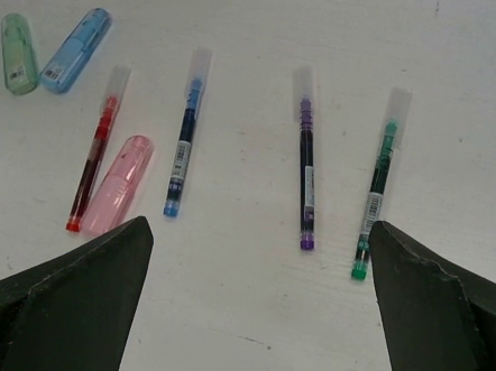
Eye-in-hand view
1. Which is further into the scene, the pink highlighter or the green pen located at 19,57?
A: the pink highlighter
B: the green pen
B
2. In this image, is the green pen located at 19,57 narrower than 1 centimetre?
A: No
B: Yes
A
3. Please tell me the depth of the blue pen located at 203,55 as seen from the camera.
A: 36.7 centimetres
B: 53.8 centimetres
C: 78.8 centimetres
A
